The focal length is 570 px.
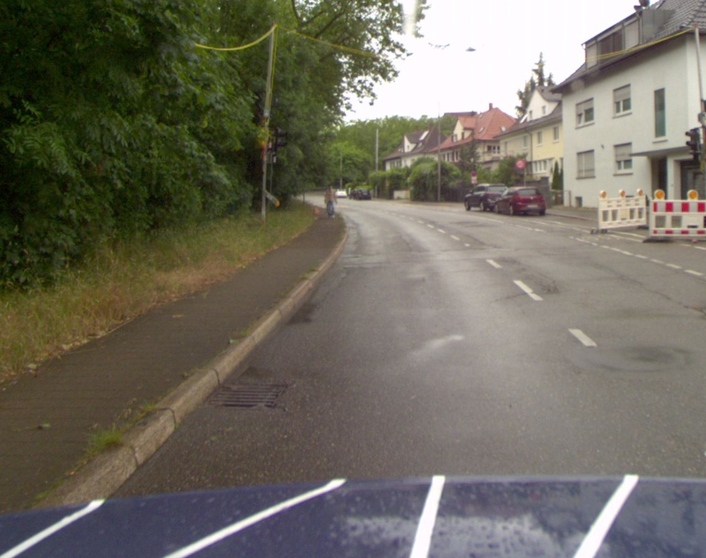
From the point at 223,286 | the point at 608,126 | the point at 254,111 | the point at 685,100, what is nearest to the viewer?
the point at 223,286

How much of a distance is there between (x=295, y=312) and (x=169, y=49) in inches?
145

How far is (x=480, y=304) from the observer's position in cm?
799

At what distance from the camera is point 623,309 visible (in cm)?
735

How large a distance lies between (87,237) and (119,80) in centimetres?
371

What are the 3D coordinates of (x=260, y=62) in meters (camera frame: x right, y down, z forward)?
(-2.66, -6.35, 16.66)

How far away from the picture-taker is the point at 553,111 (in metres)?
50.0

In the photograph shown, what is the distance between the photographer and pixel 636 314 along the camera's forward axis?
693 cm

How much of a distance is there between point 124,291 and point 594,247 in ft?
36.2

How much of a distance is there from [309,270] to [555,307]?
4650mm

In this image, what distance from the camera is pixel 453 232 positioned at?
1945 cm

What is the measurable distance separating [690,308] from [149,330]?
21.9ft

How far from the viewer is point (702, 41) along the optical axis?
20.7 meters

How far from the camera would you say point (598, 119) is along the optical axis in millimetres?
28805

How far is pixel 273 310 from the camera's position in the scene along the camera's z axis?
7731mm

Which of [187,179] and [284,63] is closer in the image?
[187,179]

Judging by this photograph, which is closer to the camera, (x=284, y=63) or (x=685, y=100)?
(x=284, y=63)

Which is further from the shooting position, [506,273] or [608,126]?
[608,126]

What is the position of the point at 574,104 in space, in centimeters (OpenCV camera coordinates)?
(1340, -1038, 3168)

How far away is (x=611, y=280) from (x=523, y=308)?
9.04 feet

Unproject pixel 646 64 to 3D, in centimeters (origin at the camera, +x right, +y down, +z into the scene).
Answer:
(1374, -985, 2378)

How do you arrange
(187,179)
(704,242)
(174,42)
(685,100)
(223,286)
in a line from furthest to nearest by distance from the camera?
(685,100) → (704,242) → (187,179) → (223,286) → (174,42)

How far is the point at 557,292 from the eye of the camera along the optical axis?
28.2 ft
